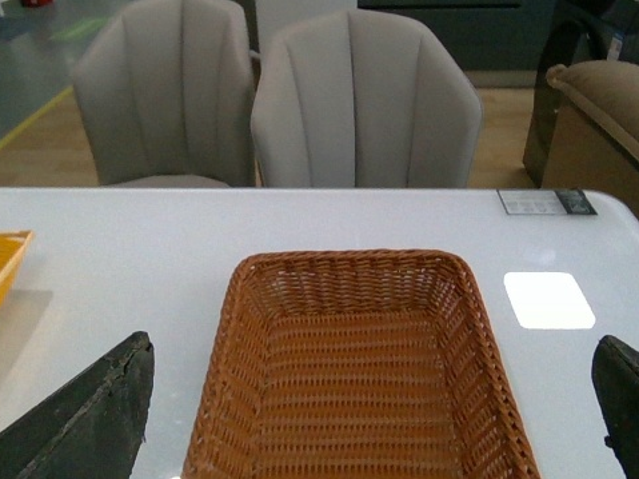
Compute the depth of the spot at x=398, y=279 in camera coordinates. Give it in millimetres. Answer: 565
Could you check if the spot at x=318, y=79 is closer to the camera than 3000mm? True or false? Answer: true
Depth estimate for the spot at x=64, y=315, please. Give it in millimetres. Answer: 606
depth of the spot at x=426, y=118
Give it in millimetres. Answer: 1078
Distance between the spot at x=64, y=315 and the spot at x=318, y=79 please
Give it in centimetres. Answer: 68.5
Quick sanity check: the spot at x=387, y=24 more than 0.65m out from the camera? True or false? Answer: true
